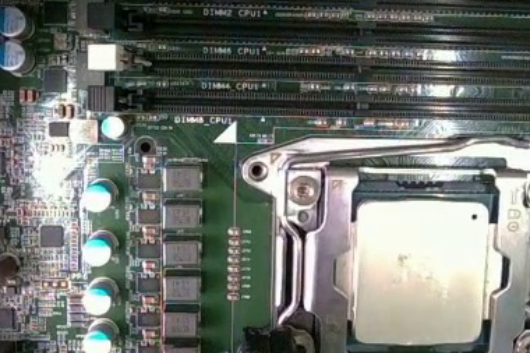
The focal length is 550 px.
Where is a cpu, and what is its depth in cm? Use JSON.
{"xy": [421, 274], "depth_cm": 16.0}
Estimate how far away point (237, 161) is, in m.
0.162
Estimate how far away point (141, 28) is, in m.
0.144
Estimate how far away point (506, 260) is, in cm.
16.2
